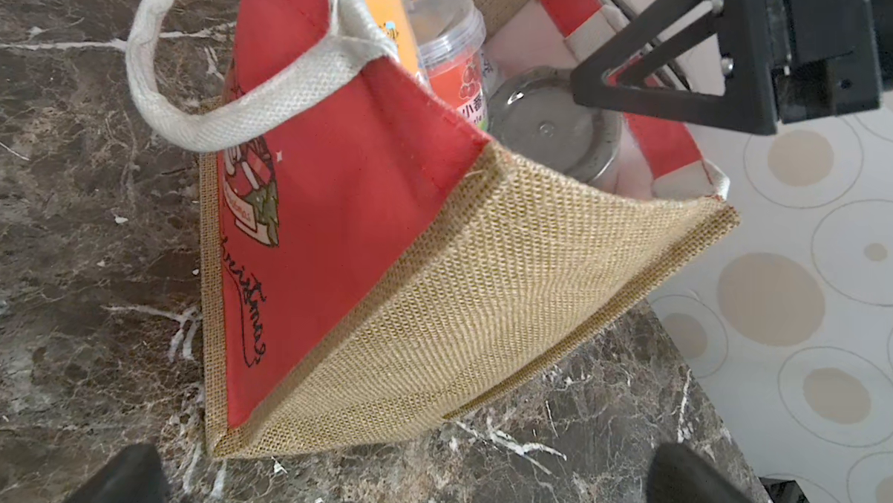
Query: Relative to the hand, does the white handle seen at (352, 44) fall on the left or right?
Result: Left.
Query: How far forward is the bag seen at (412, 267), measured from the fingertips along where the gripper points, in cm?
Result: Around 8 cm.
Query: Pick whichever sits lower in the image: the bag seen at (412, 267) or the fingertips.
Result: The fingertips.
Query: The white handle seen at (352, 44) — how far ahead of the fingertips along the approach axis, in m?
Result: Around 0.10 m.
